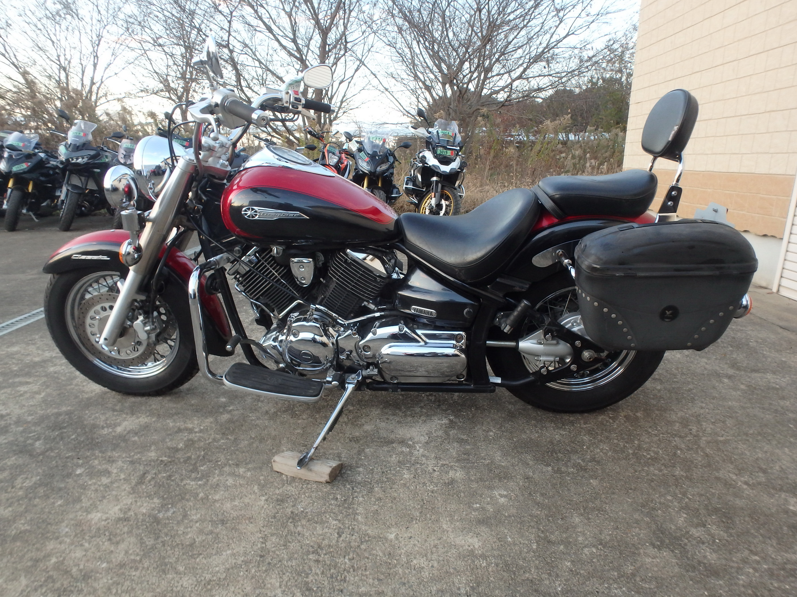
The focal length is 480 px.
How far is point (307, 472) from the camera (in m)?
1.444
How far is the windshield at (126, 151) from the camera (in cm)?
640.0
